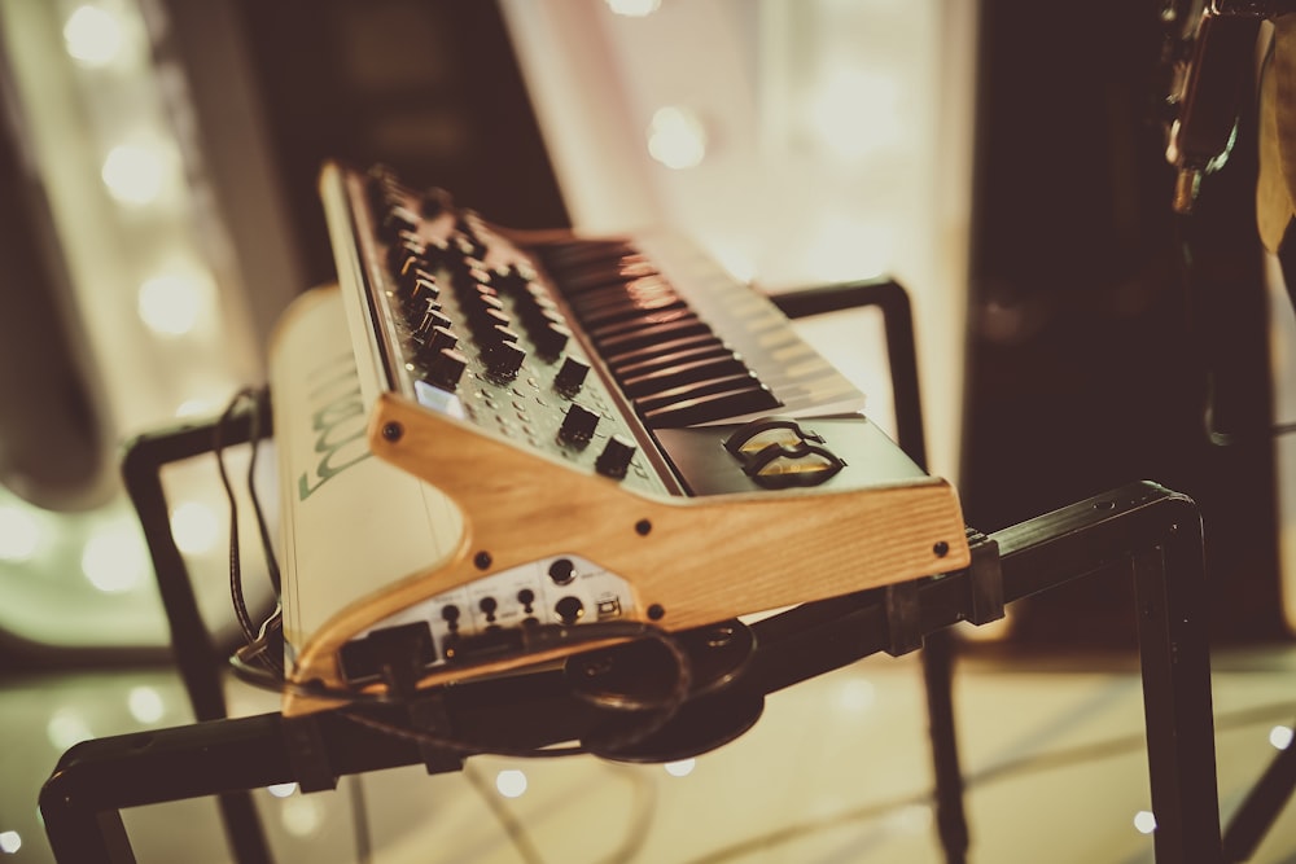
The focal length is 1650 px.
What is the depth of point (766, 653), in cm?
86.2
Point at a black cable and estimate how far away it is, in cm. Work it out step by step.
Location: (478, 746)
Endpoints: (237, 676), (688, 688)
Span in the image = sqrt((688 - 237)^2 + (688 - 676)^2) = 451 px
Actual span ≈ 22.5 cm
Distance = focal length * actual span / span in the image = 1650 * 22.5 / 451 = 82.3 cm
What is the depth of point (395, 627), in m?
0.813
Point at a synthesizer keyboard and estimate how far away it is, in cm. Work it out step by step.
Location: (561, 448)
Endpoints: (276, 422), (955, 495)
Span in the image = sqrt((955 - 276)^2 + (495 - 422)^2) = 683 px
Actual span ≈ 35.9 cm
Distance = focal length * actual span / span in the image = 1650 * 35.9 / 683 = 86.7 cm
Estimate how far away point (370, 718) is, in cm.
83.4
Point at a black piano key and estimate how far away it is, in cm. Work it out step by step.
Location: (713, 408)
Endpoints: (644, 421), (774, 397)
Span in the image = sqrt((774 - 644)^2 + (421 - 397)^2) = 132 px
Actual span ≈ 7.7 cm
Distance = focal length * actual span / span in the image = 1650 * 7.7 / 132 = 96.2 cm
